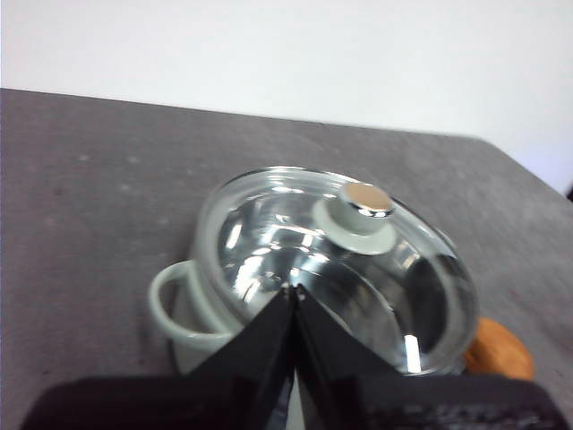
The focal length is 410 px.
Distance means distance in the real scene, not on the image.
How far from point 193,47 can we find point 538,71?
2.979 ft

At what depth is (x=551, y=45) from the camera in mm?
1040

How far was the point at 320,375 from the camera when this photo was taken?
0.263ft

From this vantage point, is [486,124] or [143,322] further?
[486,124]

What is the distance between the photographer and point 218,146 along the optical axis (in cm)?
69.5

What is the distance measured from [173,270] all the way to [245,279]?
0.424 ft

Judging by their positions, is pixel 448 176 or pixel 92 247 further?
pixel 448 176

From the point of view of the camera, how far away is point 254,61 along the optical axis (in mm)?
779

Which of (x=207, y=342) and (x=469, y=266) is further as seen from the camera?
(x=469, y=266)

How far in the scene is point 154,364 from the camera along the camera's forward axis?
1.176 ft

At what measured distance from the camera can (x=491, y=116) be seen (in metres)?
1.15

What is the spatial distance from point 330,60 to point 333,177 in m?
0.49

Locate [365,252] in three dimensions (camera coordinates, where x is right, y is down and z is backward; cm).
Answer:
(5.3, 2.7, -29.6)

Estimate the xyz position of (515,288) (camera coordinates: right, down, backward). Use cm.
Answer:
(33.5, 11.1, -61.7)

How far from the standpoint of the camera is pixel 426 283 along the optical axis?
39.4cm

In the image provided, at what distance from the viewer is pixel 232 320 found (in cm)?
25.8

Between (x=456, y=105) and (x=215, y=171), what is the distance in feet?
2.41
